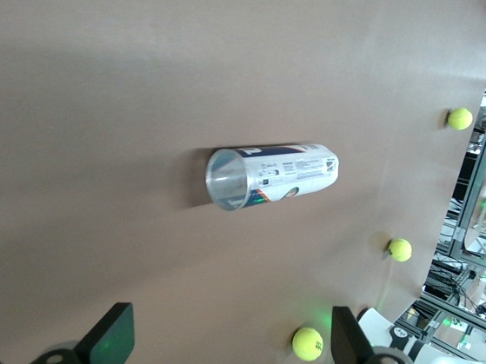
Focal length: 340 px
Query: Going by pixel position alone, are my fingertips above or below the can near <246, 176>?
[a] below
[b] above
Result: a
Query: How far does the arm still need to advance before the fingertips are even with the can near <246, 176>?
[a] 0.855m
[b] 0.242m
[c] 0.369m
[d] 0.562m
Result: b
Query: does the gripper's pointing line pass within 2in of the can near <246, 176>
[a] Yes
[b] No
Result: b
